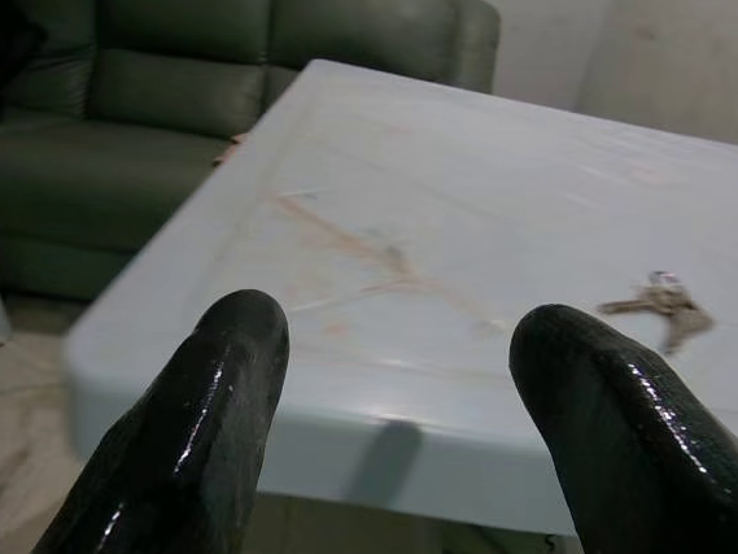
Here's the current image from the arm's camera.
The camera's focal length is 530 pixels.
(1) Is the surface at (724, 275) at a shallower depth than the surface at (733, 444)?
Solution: Nope
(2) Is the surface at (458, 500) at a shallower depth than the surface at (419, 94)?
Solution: Yep
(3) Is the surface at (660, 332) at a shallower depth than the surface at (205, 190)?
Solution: Yep
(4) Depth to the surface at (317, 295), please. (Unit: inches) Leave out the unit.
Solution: 9.3
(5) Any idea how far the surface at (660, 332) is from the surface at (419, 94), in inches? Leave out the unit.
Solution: 22.8
